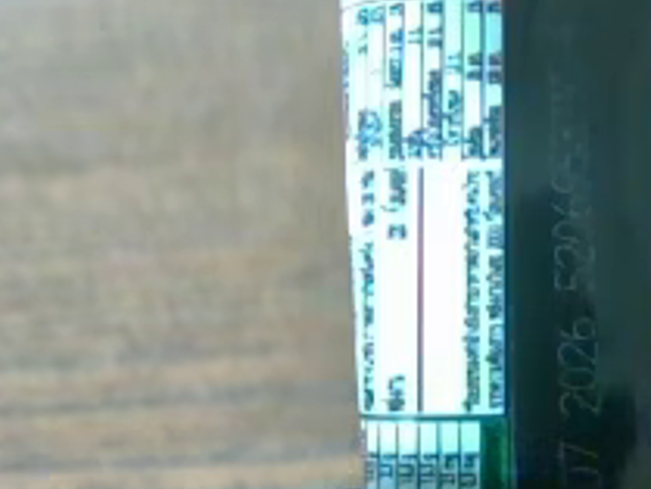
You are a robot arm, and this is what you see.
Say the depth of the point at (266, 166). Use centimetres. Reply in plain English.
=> Seen from the camera, the point at (266, 166) lies at a depth of 24.3 centimetres.
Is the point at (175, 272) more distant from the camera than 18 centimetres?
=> yep
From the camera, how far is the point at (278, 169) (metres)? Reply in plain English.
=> From the viewpoint of this photo, the point at (278, 169) is 0.242 metres away.
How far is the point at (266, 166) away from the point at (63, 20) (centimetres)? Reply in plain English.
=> The straight-line distance between the point at (266, 166) and the point at (63, 20) is 7.0 centimetres.
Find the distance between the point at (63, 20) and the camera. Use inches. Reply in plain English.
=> Relative to the camera, the point at (63, 20) sits at a depth of 10.6 inches.
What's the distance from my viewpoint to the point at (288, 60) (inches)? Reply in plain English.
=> From the viewpoint of this photo, the point at (288, 60) is 9.9 inches away.
